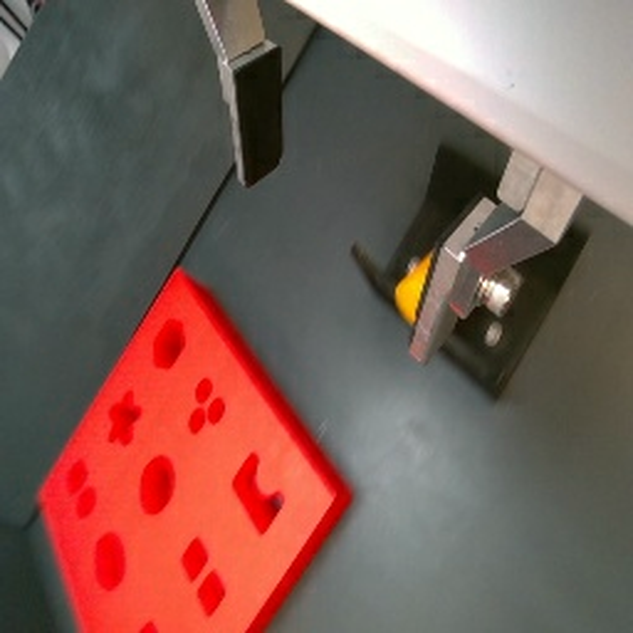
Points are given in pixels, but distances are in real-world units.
How long would a straight line from the spot at (35, 441) to the spot at (475, 152) be?
Answer: 520 millimetres
How long would a straight line from the spot at (58, 50) to the spot at (21, 23) be?
Answer: 190 millimetres
How long would a straight line from the spot at (221, 382) to the spot at (362, 159) be?
Answer: 211 millimetres
Let me know the depth of the spot at (475, 152).
Answer: 339 millimetres
I want the one farther from the camera, the spot at (362, 159) or the spot at (35, 441).
Answer: the spot at (35, 441)
Camera-to-spot at (372, 429) range?
Answer: 326 millimetres
